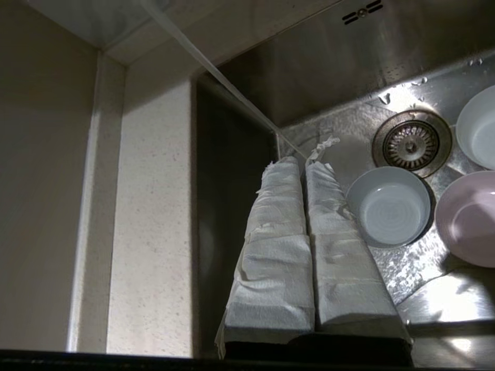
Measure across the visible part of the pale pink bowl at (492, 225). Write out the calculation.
Actual size ≈ 11.9 cm
Edges: (492, 171), (492, 267)
Size in the image = 267 − 171 = 96 px
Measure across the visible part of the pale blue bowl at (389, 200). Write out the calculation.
Actual size ≈ 11.7 cm
Edges: (374, 168), (410, 242)
Size in the image = √((410 − 374)² + (242 − 168)²) = 82 px
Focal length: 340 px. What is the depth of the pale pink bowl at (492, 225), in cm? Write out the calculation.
Depth = focal length × actual size / size in the image = 340 × 11.9 / 96 = 42.1 cm
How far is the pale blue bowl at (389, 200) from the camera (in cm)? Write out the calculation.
Depth = focal length × actual size / size in the image = 340 × 11.7 / 82 = 48.5 cm
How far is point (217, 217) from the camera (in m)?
0.47
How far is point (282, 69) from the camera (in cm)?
50.3
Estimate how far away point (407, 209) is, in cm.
49.6
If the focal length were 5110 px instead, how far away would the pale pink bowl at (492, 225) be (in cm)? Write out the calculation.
Depth = focal length × actual size / size in the image = 5110 × 11.9 / 96 = 633.4 cm
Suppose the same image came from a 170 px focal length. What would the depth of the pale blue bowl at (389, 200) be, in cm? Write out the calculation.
Depth = focal length × actual size / size in the image = 170 × 11.7 / 82 = 24.3 cm
